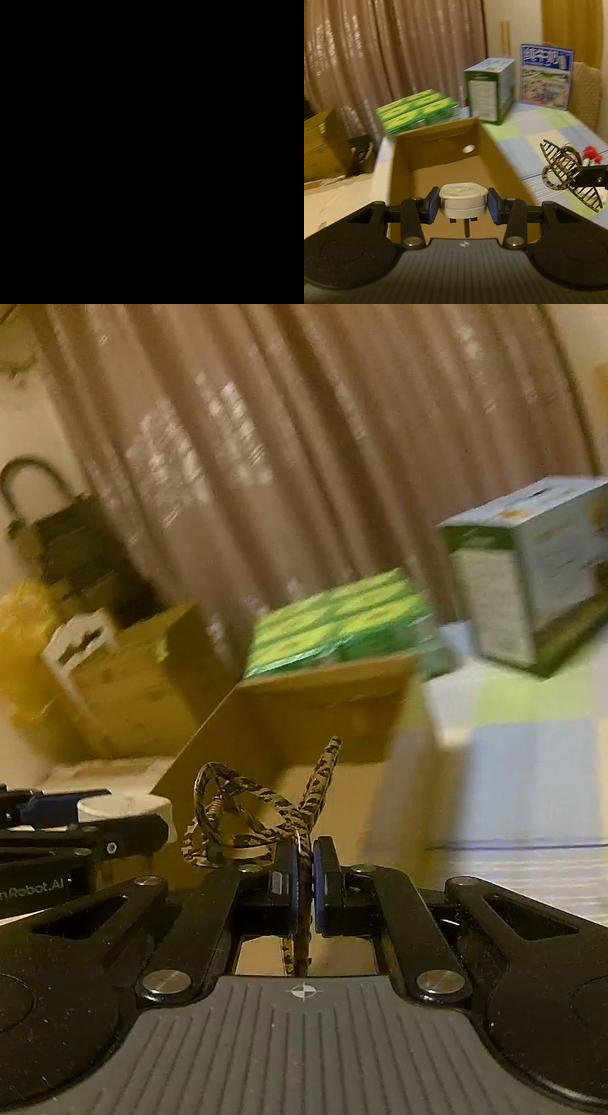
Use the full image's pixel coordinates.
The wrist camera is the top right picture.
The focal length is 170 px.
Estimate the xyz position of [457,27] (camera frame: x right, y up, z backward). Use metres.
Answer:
(-0.005, 1.028, -1.183)

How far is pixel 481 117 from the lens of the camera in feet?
2.102

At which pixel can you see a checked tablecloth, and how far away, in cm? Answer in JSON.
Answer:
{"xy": [551, 133], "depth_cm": 55.9}

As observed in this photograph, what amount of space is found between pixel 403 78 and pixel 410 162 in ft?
3.799

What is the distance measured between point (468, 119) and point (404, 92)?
3.910 ft

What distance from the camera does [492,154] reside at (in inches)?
14.90

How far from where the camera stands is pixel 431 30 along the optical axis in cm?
117.4

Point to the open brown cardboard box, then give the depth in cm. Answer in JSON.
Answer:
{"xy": [440, 150], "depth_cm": 46.9}

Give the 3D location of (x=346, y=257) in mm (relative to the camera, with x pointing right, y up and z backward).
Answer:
(-39, -38, -45)

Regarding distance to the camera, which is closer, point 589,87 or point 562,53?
point 562,53

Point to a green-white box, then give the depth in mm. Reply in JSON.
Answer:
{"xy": [489, 91], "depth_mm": 558}

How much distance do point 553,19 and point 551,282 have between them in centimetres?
94.1

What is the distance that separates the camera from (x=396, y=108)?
62.5cm

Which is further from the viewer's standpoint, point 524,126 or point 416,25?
point 416,25

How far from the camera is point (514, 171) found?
0.280 meters

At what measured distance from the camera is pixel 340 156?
99.1 centimetres

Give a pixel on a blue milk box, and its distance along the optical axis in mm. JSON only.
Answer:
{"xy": [545, 77], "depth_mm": 625}

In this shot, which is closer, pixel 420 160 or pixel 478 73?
pixel 420 160

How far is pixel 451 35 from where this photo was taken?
1.214m

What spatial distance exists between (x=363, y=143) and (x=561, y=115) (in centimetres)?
159.6

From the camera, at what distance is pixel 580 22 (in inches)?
21.35

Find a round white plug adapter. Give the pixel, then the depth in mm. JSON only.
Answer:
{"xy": [461, 199], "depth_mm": 127}
